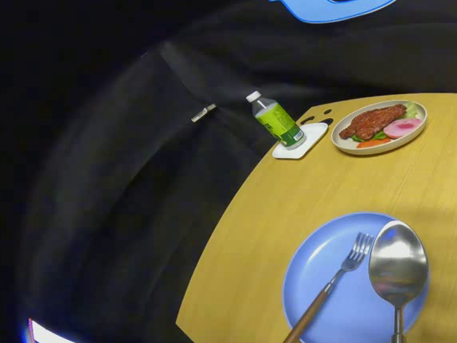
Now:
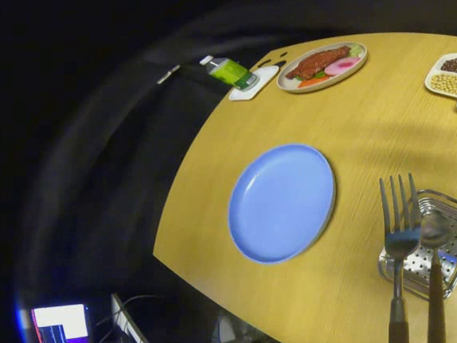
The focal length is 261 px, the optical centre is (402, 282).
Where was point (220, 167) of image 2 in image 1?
[266, 234]
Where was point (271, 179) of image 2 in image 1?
[337, 252]
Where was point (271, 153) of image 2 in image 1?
[336, 222]
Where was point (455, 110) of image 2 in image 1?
out of view
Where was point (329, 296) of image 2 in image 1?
out of view
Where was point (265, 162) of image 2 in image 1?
[329, 232]
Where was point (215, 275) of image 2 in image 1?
out of view
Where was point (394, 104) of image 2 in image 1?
out of view
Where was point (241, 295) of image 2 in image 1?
out of view
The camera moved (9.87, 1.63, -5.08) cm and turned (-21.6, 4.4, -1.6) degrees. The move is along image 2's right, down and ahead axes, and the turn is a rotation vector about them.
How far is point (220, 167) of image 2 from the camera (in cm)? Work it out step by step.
Match in image 1: (266, 234)
Lens distortion: too large to triangulate
Estimated depth ≈ 38.3 cm
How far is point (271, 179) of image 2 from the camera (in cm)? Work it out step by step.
Match in image 1: (337, 252)
Lens distortion: too large to triangulate
Estimated depth ≈ 35.0 cm
